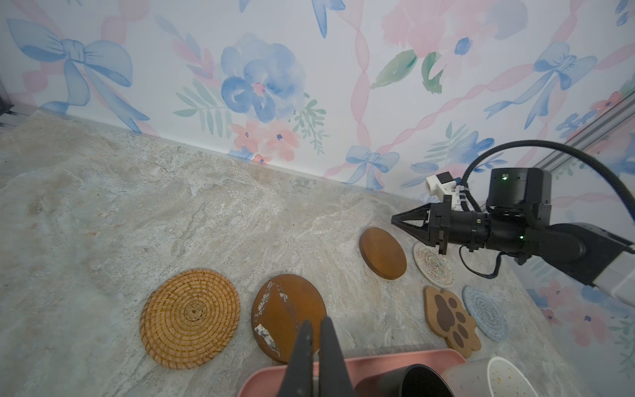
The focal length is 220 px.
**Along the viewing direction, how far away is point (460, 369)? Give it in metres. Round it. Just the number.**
0.31

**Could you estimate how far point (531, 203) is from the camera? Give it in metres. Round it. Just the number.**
0.33

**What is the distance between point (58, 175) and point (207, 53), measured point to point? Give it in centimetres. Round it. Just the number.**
27

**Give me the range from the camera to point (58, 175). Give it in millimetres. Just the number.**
312

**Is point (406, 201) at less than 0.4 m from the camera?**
no

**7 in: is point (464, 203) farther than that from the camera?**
yes

